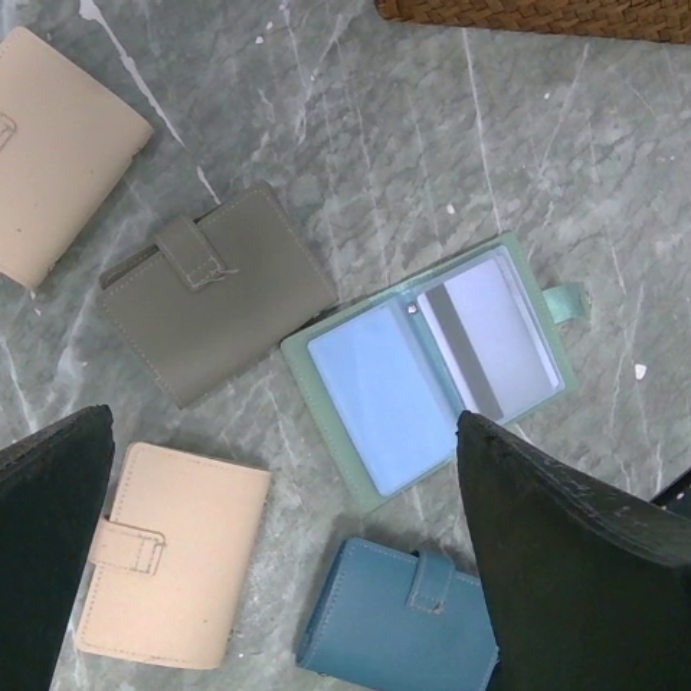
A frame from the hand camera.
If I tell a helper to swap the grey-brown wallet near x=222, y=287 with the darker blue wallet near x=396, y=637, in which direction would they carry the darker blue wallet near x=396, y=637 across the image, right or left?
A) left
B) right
A
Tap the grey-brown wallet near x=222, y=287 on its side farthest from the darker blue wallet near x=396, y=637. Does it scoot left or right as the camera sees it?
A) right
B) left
A
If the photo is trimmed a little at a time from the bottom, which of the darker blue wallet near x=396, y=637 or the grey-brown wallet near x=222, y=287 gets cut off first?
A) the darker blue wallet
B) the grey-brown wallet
A
